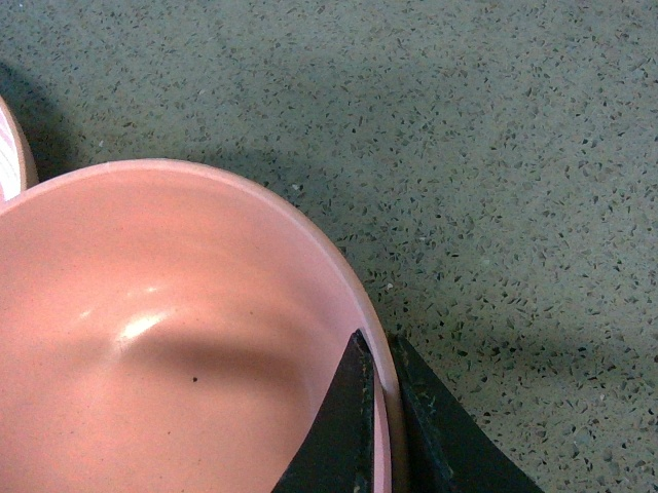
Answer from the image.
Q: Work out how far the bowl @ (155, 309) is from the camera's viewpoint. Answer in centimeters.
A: 13.8
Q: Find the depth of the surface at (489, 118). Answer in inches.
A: 6.2
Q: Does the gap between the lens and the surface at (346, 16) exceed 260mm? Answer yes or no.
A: No
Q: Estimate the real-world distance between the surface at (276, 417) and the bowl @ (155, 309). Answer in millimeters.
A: 54
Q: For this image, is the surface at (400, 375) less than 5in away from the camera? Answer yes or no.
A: Yes
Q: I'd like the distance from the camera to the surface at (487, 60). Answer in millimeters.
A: 165
